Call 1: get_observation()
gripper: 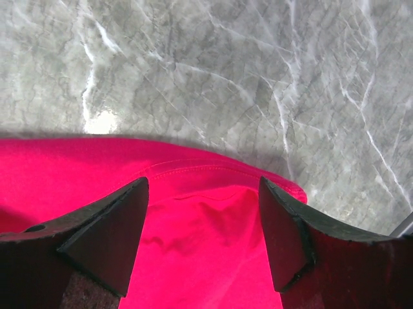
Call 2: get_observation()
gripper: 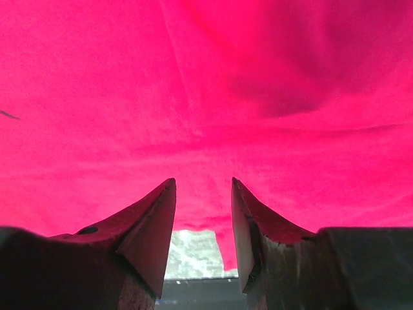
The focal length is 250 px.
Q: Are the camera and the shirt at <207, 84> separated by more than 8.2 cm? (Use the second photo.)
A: Yes
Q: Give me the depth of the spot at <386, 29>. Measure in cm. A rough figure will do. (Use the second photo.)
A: 13 cm
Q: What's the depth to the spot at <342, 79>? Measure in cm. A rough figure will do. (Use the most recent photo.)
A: 16 cm
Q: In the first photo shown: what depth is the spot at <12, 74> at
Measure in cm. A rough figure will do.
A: 17 cm
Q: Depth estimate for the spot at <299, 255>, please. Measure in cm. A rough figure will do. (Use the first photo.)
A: 8 cm
